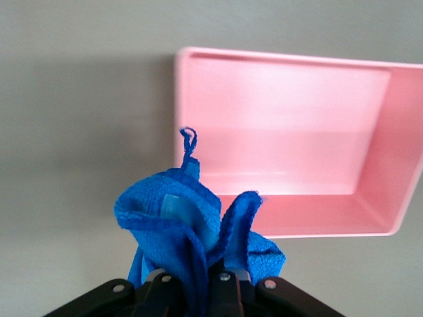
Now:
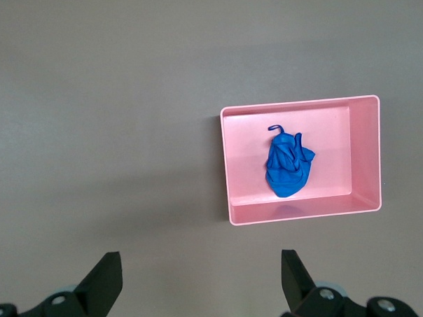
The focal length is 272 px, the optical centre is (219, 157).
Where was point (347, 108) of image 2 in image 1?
[387, 77]
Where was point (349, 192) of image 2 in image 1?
[350, 193]
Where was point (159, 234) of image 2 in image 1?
[76, 221]
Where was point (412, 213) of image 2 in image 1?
[414, 221]
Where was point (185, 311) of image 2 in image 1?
hidden
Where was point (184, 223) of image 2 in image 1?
[114, 211]
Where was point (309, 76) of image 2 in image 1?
[345, 9]
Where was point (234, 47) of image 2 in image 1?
out of view
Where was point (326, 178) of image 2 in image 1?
[325, 171]
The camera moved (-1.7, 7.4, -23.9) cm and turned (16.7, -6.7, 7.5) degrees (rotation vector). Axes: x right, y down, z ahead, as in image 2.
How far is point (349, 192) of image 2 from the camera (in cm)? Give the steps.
Match in image 1: (350, 193)
Lens distortion: small
With the camera's turn undone = (350, 193) rotated by (-16.7, 6.7, -7.5) degrees = (415, 262)
Parallax in y = 262 − 192 = 70 px
Pixels from centre = 262 − 157 = 105 px
Depth = (focal length × move down − pixels from centre × move ahead) ÷ parallax = (272 × 7.4 − 105 × (-23.9)) ÷ 70 = (2012.8 − (-2509.5)) ÷ 70 = 4522.3 ÷ 70 = 64.6 cm
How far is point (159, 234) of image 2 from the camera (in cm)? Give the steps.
Match in image 1: (76, 221)
Lens distortion: small
With the camera's turn undone = (76, 221) rotated by (-16.7, 6.7, -7.5) degrees = (115, 326)
Parallax in y = 326 − 234 = 92 px
Pixels from centre = 326 − 157 = 169 px
Depth = (focal length × move down − pixels from centre × move ahead) ÷ parallax = (272 × 7.4 − 169 × (-23.9)) ÷ 92 = (2012.8 − (-4039.1)) ÷ 92 = 6051.9 ÷ 92 = 65.8 cm
